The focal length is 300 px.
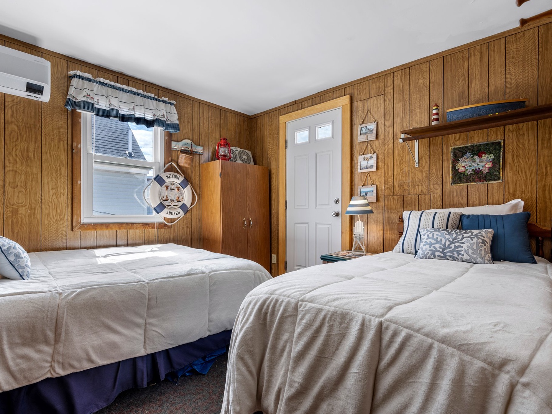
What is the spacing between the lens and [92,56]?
8.88 feet

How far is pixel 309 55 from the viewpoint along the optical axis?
2.78 metres

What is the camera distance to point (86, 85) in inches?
108

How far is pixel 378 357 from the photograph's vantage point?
910 mm

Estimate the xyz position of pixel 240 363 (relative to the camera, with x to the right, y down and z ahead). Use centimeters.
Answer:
(-14, 62, 119)

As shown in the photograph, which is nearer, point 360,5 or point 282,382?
point 282,382

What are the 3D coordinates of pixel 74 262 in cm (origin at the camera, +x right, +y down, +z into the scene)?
(-139, 38, 205)

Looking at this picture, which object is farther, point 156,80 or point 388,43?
point 156,80

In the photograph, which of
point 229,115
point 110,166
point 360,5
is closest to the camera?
point 360,5

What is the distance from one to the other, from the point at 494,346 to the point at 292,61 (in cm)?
276

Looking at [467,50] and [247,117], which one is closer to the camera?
[467,50]

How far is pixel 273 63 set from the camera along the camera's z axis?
2.91 m

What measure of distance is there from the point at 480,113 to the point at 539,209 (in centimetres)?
82

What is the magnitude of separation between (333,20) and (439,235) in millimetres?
1741

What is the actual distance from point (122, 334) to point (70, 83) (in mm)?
2394

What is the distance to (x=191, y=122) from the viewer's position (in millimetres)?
3660

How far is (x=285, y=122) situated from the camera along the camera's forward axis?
3935mm

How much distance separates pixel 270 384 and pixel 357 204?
2.00 m

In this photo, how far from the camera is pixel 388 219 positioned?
3019mm

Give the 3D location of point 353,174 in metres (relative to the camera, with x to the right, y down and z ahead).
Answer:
(0.84, -0.35, 3.32)

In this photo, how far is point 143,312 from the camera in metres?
1.60

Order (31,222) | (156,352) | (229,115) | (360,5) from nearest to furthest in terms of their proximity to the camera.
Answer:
1. (156,352)
2. (360,5)
3. (31,222)
4. (229,115)

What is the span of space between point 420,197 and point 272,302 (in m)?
2.13
